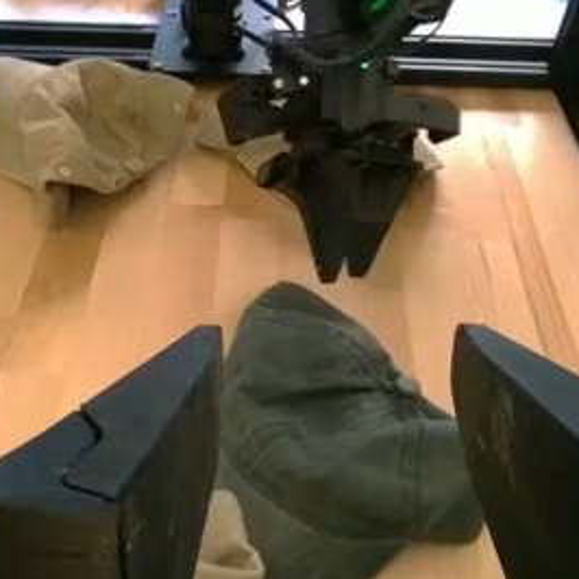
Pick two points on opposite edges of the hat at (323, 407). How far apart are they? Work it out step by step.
Physical span: about 19.8 cm
Opposite edges: (289, 284), (370, 578)
Span in the image = sqrt((370 - 289)^2 + (578 - 284)^2) = 305 px
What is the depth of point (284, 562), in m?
0.382
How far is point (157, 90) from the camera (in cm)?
64.2
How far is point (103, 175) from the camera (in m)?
0.578
